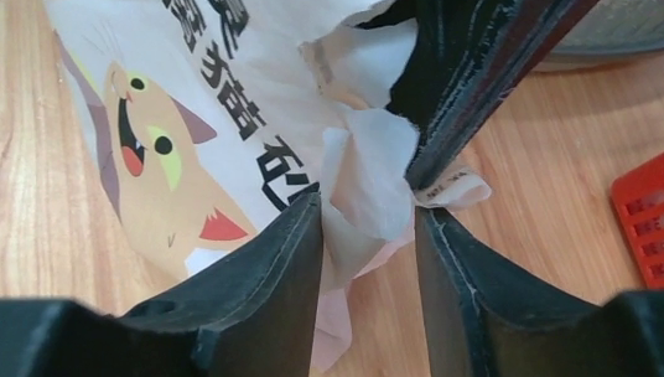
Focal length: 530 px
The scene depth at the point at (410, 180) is 12.9 cm.
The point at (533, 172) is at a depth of 36.0 cm.
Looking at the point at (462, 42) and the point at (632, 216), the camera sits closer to the point at (462, 42).
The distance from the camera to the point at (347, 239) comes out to 14.3 cm.
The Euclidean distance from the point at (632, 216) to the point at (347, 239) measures 27.5 cm.
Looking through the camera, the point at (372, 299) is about 32.0 cm away.
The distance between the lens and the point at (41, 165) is 30.3 cm.
